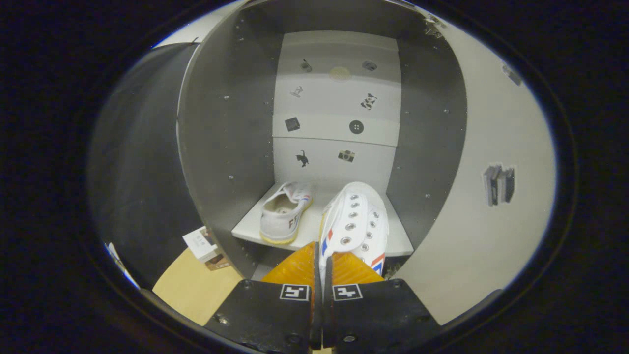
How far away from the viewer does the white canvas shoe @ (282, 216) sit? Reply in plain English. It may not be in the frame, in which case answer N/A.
The estimated depth of the white canvas shoe @ (282, 216) from the camera is 240 millimeters.
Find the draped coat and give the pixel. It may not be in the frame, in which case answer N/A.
N/A
